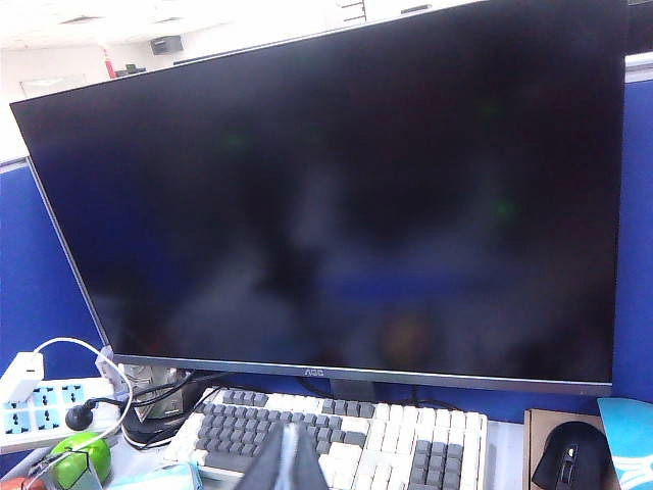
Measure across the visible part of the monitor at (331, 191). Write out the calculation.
Physical size ≈ 58.9 cm
Edges: (45, 191), (618, 191)
Apparent size = 618 - 45 = 573 px
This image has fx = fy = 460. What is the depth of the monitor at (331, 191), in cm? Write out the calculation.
Distance = focal length × physical size / apparent size = 460 × 58.9 / 573 = 47.3 cm
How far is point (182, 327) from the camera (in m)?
0.59
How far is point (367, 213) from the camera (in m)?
0.45
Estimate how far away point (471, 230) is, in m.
0.42
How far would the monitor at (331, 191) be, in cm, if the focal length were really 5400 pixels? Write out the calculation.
Distance = focal length × physical size / apparent size = 5400 × 58.9 / 573 = 555.1 cm
